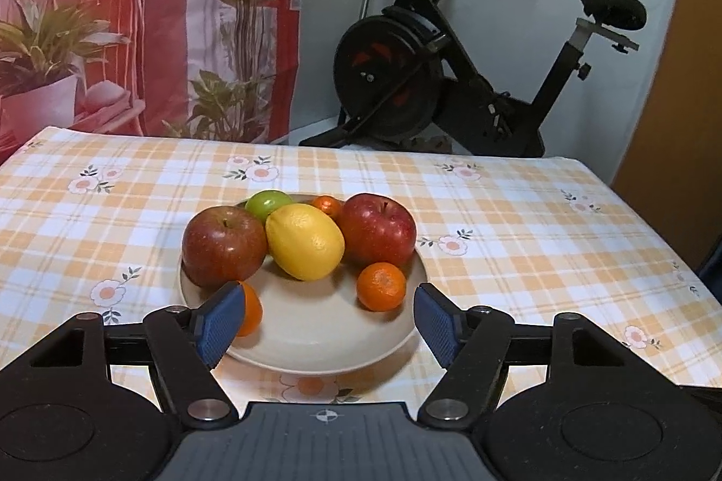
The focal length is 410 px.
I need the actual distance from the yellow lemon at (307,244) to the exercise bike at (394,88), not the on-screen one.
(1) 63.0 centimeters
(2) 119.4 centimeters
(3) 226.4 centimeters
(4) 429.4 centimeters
2

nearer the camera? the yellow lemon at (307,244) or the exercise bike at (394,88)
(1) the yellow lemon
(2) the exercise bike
1

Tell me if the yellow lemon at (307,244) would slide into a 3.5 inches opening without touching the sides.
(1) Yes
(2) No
1

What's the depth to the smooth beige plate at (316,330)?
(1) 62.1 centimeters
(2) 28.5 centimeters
2

